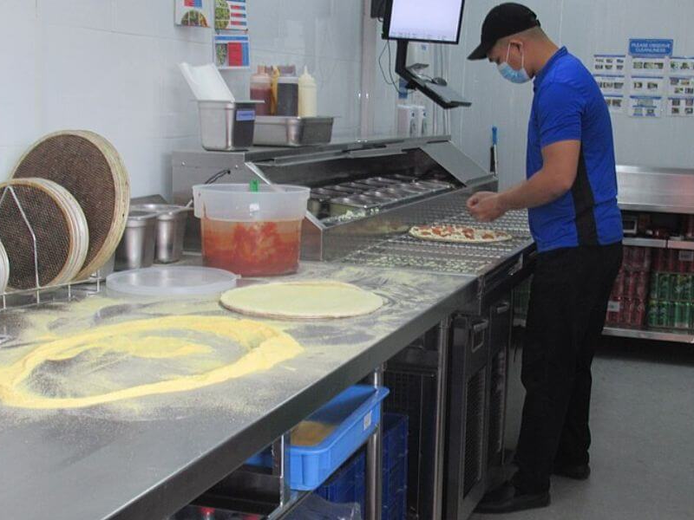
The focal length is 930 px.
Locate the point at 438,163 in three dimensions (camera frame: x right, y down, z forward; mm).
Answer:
(416, -440, 4246)

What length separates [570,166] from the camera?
2.83m

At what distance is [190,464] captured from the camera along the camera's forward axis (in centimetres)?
124

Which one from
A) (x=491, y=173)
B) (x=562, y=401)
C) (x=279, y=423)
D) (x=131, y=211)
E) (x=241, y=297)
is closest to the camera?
(x=279, y=423)

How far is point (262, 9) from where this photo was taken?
367cm

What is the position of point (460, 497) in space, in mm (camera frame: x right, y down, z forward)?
(349, 734, 2878)

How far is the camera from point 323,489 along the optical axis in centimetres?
213

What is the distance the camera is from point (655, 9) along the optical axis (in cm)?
554

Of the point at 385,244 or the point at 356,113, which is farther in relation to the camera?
the point at 356,113

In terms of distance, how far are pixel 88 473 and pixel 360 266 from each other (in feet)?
5.30

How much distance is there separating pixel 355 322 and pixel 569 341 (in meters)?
1.23

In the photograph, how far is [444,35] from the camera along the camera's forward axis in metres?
4.66

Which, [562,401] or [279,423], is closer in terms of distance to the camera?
[279,423]

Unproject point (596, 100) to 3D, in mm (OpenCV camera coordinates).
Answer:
(782, -502, 2923)

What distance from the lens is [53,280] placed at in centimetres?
220

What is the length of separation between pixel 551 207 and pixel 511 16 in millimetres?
638

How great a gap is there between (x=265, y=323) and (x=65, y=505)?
942 mm

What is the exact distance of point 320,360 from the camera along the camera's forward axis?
1745mm

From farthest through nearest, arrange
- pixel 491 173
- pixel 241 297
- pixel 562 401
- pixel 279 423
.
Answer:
pixel 491 173
pixel 562 401
pixel 241 297
pixel 279 423

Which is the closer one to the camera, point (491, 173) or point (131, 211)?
point (131, 211)

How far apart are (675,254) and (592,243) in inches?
92.6

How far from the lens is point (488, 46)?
315 cm

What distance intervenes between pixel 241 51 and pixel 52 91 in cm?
99
